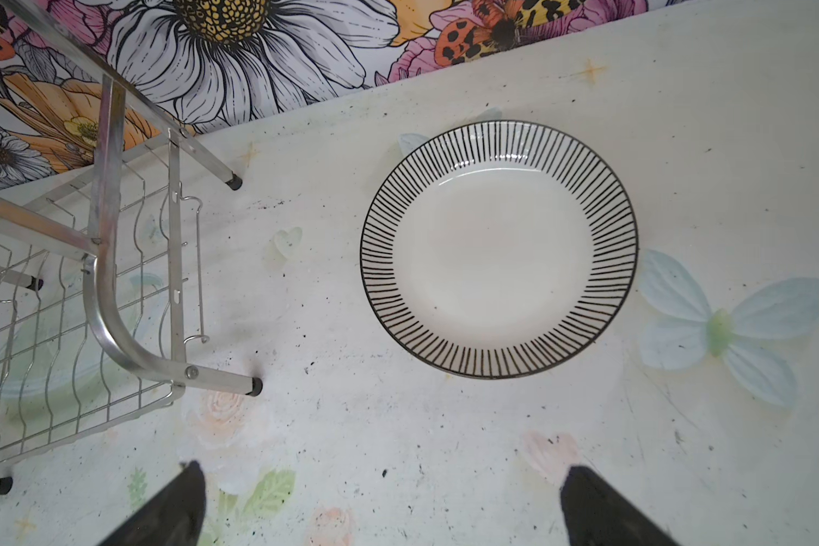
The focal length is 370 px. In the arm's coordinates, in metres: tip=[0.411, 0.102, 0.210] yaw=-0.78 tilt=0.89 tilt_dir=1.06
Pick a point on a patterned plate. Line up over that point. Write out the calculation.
Patterned plate: pixel (501, 228)
Spot straight below the gripper: (463, 452)
Offset right in the picture ≈ 0.047 m
Offset up in the picture ≈ 0.166 m
Picture right, in the arm's axes = (cos(yaw), sin(yaw)) = (cos(-0.78), sin(-0.78)) = (0.711, -0.703)
Picture up, in the arm's axes = (-sin(yaw), cos(yaw)) = (0.703, 0.711)
Move = offset right × picture right + offset up × picture up = 0.047 × (0.711, -0.703) + 0.166 × (0.703, 0.711) = (0.150, 0.085) m
New position = tip + move = (0.411, 0.102) + (0.150, 0.085) = (0.561, 0.187) m
Length of the move = √(0.150² + 0.085²) = 0.172 m
Already lined up (within 0.02 m)? 0.172 ≥ 0.02, so no
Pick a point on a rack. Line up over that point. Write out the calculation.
Rack: pixel (55, 244)
Spot straight below the gripper: (463, 452)
Offset right in the picture ≈ -0.210 m
Offset up in the picture ≈ 0.111 m
Picture right, in the arm's axes = (cos(yaw), sin(yaw)) = (cos(-0.78), sin(-0.78)) = (0.711, -0.703)
Picture up, in the arm's axes = (-sin(yaw), cos(yaw)) = (0.703, 0.711)
Move = offset right × picture right + offset up × picture up = -0.210 × (0.711, -0.703) + 0.111 × (0.703, 0.711) = (-0.071, 0.227) m
New position = tip + move = (0.411, 0.102) + (-0.071, 0.227) = (0.340, 0.329) m
Length of the move = √((-0.071)² + 0.227²) = 0.238 m
Already lined up (within 0.02 m)? 0.238 ≥ 0.02, so no
